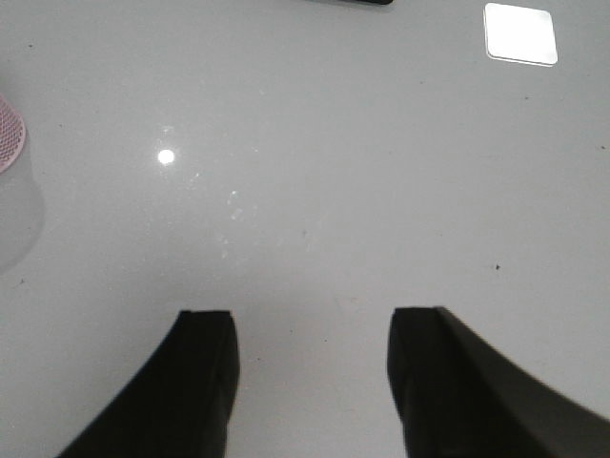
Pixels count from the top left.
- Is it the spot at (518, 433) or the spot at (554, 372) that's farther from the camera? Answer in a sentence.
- The spot at (554, 372) is further.
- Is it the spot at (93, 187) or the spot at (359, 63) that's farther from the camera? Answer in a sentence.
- The spot at (359, 63) is further.
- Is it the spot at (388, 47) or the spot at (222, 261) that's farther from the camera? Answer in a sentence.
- The spot at (388, 47) is further.
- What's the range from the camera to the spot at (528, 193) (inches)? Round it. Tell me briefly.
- Somewhere near 15 inches.
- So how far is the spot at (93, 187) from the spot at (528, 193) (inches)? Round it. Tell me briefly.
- Estimated: 14 inches.
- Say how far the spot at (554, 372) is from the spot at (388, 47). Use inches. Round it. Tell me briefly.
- Close to 12 inches.
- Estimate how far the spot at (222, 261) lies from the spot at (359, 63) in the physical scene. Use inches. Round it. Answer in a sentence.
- It's about 9 inches.
